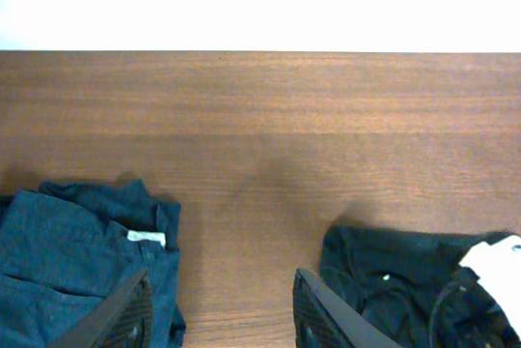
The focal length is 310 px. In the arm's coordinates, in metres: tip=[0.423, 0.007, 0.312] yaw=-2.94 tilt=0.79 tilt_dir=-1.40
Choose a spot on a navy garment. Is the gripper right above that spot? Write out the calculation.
Navy garment: at (60, 266)
Where the gripper would land: (217, 283)
Offset right in the picture ≈ -0.182 m
Offset up in the picture ≈ 0.018 m
Picture right, in the arm's axes = (cos(yaw), sin(yaw)) = (cos(-2.94), sin(-2.94)) = (-0.980, -0.200)
Picture up, in the arm's axes = (-sin(yaw), cos(yaw)) = (0.200, -0.980)
Move = offset right × picture right + offset up × picture up = -0.182 × (-0.980, -0.200) + 0.018 × (0.200, -0.980) = (0.182, 0.019) m
New position = tip + move = (0.423, 0.007) + (0.182, 0.019) = (0.605, 0.026) m
Distance to move = √(0.182² + 0.019²) = 0.183 m
Lined up (within 0.02 m)? 0.183 ≥ 0.02, so no
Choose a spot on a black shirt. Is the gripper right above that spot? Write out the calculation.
Black shirt: at (387, 281)
Where the gripper would land: (217, 283)
Offset right in the picture ≈ 0.219 m
Offset up in the picture ≈ 0.002 m
Picture right, in the arm's axes = (cos(yaw), sin(yaw)) = (cos(-2.94), sin(-2.94)) = (-0.980, -0.200)
Picture up, in the arm's axes = (-sin(yaw), cos(yaw)) = (0.200, -0.980)
Move = offset right × picture right + offset up × picture up = 0.219 × (-0.980, -0.200) + 0.002 × (0.200, -0.980) = (-0.214, -0.046) m
New position = tip + move = (0.423, 0.007) + (-0.214, -0.046) = (0.209, -0.039) m
Distance to move = √((-0.214)² + (-0.046)²) = 0.219 m
Lined up (within 0.02 m)? 0.219 ≥ 0.02, so no
